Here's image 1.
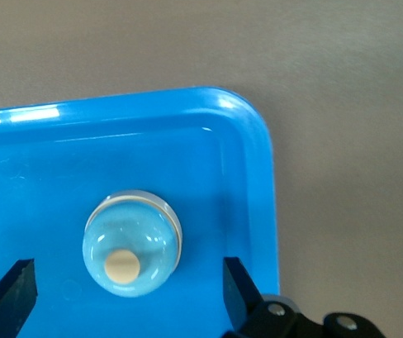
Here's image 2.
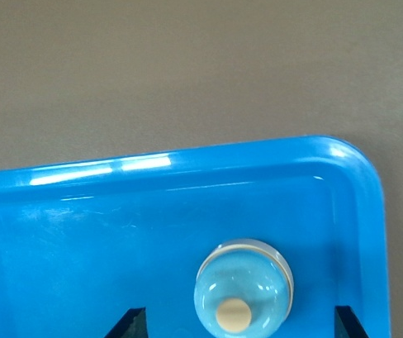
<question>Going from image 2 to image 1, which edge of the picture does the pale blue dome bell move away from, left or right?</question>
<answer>right</answer>
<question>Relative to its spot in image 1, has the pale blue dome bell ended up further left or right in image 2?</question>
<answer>right</answer>
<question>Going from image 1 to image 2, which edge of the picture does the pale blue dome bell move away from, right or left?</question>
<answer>left</answer>
